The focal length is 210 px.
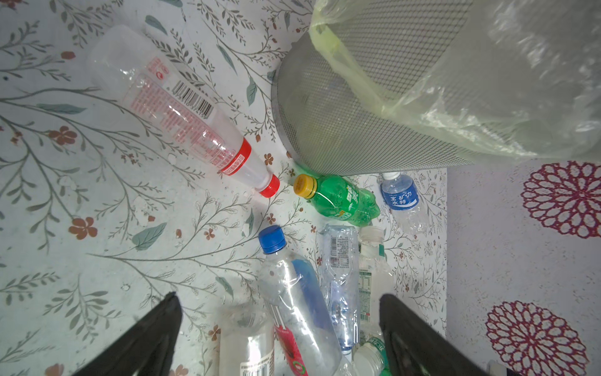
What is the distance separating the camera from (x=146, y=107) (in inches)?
6.67

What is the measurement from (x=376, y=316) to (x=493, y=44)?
13.75 inches

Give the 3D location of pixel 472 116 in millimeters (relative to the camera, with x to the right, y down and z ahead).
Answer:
(127, -45, 142)

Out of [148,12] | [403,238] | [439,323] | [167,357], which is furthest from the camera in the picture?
[439,323]

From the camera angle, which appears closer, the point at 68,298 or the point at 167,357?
the point at 167,357

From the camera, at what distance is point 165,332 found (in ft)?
0.257

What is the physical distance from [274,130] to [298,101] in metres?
0.059

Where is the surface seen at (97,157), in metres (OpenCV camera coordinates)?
(-0.170, -0.024, 0.191)

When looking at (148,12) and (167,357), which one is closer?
(167,357)

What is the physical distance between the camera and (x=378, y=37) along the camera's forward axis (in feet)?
0.544

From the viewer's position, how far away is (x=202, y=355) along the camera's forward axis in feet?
0.745

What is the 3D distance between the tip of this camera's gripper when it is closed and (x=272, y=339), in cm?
16.8

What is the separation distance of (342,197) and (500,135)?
178mm

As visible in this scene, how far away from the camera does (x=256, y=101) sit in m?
0.293

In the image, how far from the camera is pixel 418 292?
0.514m

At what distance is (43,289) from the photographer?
0.541ft

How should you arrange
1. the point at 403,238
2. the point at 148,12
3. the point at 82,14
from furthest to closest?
the point at 403,238 > the point at 148,12 > the point at 82,14

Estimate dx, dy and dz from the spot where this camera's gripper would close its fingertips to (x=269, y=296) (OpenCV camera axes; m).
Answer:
(-0.019, 0.066, 0.143)

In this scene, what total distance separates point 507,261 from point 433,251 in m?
0.224

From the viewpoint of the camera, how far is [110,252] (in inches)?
7.49

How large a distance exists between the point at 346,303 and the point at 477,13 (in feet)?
1.023

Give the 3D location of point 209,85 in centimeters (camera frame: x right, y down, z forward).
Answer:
(-9.3, -11.5, 25.6)

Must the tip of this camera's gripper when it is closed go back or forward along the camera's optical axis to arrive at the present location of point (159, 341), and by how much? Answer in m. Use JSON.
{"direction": "back", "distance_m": 0.021}

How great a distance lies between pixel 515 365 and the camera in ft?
1.762

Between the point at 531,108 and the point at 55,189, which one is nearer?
the point at 531,108

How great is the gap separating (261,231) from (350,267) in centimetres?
14.4

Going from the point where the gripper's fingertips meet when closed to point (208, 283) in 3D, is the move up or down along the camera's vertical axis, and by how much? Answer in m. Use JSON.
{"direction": "down", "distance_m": 0.051}
